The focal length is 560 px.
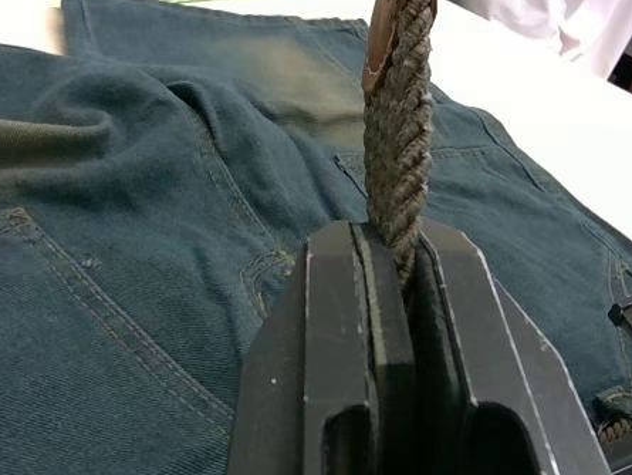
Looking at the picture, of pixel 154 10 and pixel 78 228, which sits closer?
pixel 78 228

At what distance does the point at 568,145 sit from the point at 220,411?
42.3cm

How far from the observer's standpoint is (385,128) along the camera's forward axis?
88 mm

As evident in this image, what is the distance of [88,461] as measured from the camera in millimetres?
175

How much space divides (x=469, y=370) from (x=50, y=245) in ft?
0.70

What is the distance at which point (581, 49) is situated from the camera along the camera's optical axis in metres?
0.96

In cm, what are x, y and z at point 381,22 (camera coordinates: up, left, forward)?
(3.6, -1.1, 9.3)

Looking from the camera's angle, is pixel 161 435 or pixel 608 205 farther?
pixel 608 205

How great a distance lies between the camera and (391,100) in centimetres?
8.7

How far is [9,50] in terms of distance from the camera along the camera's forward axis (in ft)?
1.07

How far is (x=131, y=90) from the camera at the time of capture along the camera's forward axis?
305 millimetres

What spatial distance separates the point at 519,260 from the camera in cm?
32.0

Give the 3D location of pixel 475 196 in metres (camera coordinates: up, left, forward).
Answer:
(0.027, -0.104, 0.365)

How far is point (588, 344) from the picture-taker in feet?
0.90

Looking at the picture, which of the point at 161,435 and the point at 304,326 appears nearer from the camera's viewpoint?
the point at 304,326

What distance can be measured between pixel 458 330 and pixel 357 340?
0.038 feet

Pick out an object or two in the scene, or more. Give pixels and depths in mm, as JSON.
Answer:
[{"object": "braided belt", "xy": [399, 110], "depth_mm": 83}]

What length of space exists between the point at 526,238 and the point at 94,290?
248mm
